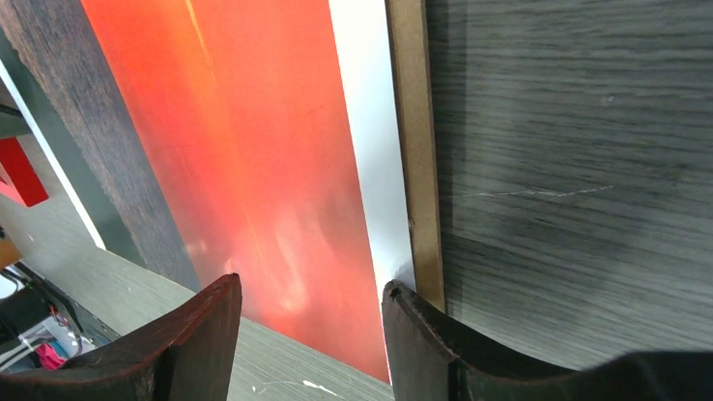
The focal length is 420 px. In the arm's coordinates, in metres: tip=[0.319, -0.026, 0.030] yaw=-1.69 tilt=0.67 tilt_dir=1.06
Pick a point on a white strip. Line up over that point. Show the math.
White strip: at (367, 21)
Going straight down, the gripper lands at: (340, 260)
Error right in the image ~ 0.009 m
Error up in the image ~ 0.085 m
Image right, in the arm's axes = (cos(yaw), sin(yaw)) = (cos(-1.69), sin(-1.69)) = (-0.119, -0.993)
Image up, in the arm's axes = (-sin(yaw), cos(yaw)) = (0.993, -0.119)
Move = error right * image right + error up * image up = 0.009 * (-0.119, -0.993) + 0.085 * (0.993, -0.119) = (0.083, -0.019) m
Goal = tip + move = (0.319, -0.026) + (0.083, -0.019) = (0.402, -0.045) m
Distance to move = sqrt(0.083**2 + (-0.019)**2) = 0.085 m
Lined up to begin with (within 0.02 m)? 0.085 >= 0.02, so no
